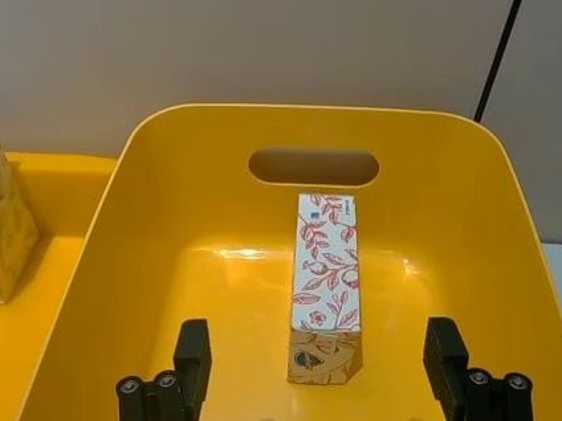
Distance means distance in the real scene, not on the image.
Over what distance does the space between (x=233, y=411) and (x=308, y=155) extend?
0.529 ft

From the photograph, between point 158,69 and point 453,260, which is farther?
point 453,260

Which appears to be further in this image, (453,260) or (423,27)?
(453,260)

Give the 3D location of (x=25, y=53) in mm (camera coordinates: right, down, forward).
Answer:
(-145, -89, 299)

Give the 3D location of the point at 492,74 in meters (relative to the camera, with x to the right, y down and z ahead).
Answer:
(0.117, -0.075, 0.289)

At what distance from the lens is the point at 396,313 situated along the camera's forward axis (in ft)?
1.123

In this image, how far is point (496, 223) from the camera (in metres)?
0.276

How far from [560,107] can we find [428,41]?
0.298 ft

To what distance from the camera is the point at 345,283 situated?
28.0cm

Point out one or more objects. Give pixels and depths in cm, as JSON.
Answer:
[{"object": "lone carton", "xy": [326, 264], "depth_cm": 29.0}]

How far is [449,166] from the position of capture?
0.312 metres

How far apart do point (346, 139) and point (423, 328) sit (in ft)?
0.436

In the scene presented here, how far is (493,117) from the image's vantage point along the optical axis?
0.308m

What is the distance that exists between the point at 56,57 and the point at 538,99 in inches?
10.85

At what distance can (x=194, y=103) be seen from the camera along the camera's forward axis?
317 millimetres

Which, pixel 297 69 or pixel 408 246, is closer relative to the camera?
pixel 297 69

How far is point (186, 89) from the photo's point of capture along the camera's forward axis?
0.309m

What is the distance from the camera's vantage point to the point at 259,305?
0.347m
